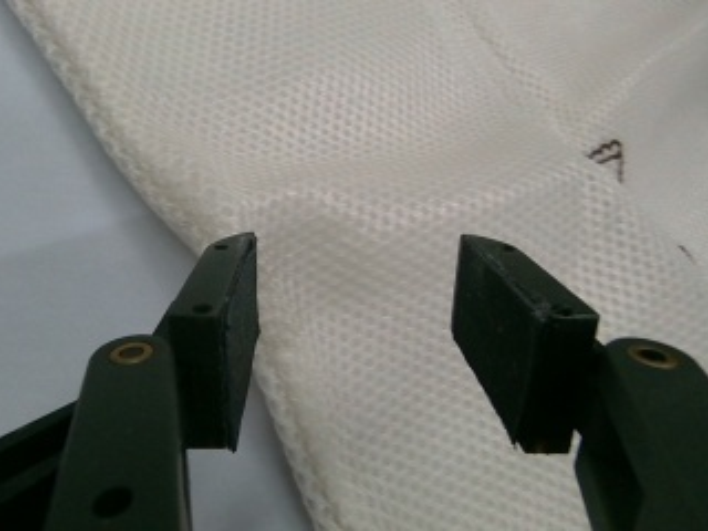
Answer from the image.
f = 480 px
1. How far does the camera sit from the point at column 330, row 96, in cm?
Roughly 18.3 cm.
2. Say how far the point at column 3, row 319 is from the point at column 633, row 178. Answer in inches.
About 10.3 in, straight-line.
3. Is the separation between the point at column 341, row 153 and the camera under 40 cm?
yes
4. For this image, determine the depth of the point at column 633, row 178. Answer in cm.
Somewhere near 24.0 cm.
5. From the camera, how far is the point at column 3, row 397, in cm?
I'd say 10.8 cm.
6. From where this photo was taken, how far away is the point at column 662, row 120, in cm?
Estimated at 26.8 cm.
